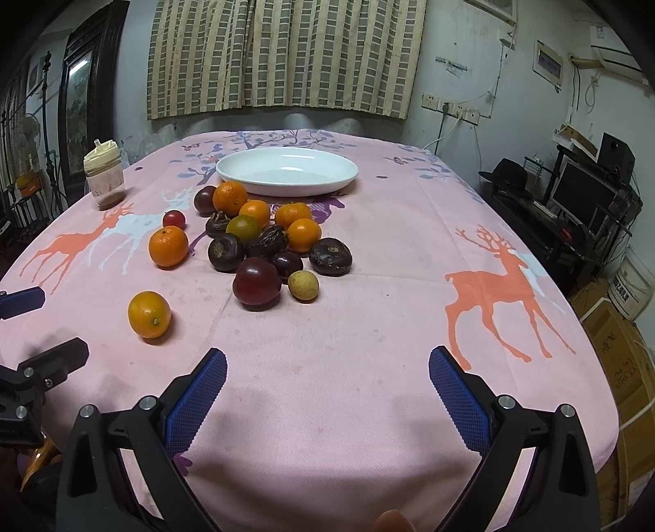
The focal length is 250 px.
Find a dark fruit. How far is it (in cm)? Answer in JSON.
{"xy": [330, 257], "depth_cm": 23.4}
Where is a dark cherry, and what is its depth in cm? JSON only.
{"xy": [287, 263], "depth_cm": 21.7}
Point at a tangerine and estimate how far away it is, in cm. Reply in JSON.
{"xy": [169, 242], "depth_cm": 21.0}
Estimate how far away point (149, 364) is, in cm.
14.2
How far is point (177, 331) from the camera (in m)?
0.17
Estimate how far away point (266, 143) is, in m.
0.62
